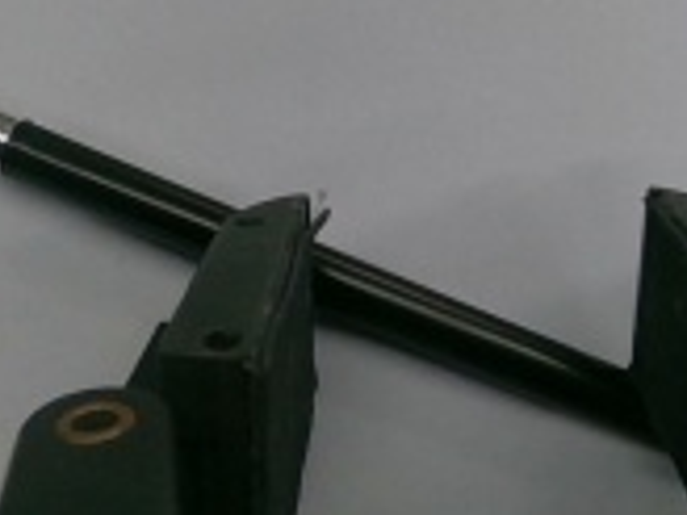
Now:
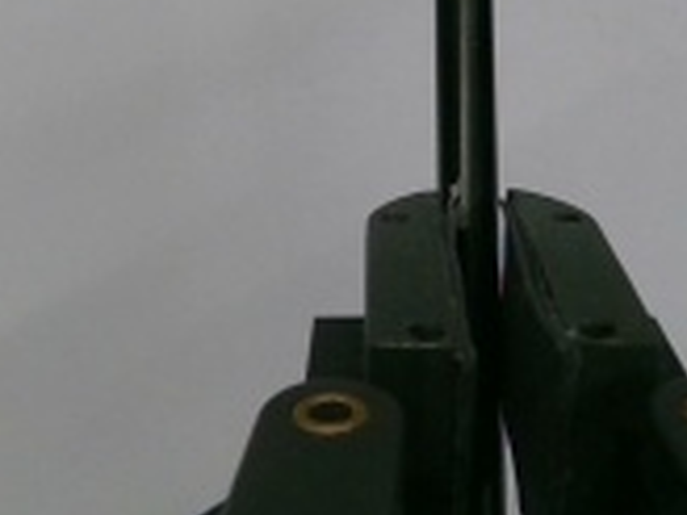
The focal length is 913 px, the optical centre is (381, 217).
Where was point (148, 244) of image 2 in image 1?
[404, 86]
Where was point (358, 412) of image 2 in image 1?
on the gripper
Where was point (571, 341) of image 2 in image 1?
on the gripper
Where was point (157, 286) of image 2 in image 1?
[401, 154]
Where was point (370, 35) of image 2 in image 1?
out of view
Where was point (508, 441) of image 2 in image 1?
on the gripper
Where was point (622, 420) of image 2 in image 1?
on the gripper
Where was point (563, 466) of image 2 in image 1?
on the gripper
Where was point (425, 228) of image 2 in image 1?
on the gripper
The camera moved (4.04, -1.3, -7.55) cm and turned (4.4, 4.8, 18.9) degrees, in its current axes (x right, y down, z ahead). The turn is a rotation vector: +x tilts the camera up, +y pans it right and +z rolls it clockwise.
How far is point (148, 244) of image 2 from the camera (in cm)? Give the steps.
Match in image 1: (404, 86)
Lens distortion: small
Without the rotation = (404, 86) rotated by (-4.4, -4.8, -18.9) degrees = (297, 168)
Disparity in x = 297 - 148 = 149 px
Pixels from centre = 297 - 381 = -84 px
Depth = (focal length * move right - pixels from centre * move ahead) / disparity = (913 * 4.04 - (-84) * (-7.55)) / 149 = (3688.52 - 634.2) / 149 = 3054.32 / 149 = 20.5 cm
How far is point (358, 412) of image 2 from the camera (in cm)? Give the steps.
Match in image 1: it moves with the camera, so can't triangulate
Depth by eye ~ 7.1 cm
